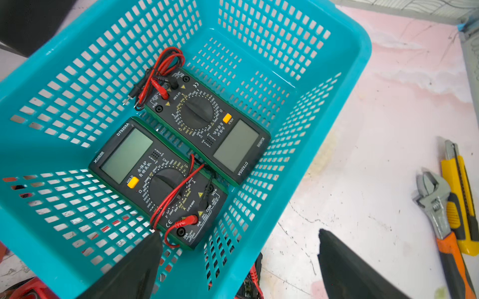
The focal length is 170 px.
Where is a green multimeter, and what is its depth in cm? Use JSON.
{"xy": [223, 136], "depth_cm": 23.0}
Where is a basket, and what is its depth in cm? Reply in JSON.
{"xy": [280, 55], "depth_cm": 26.4}
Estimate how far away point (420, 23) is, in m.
0.343
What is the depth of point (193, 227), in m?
0.197
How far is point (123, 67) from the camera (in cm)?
21.7
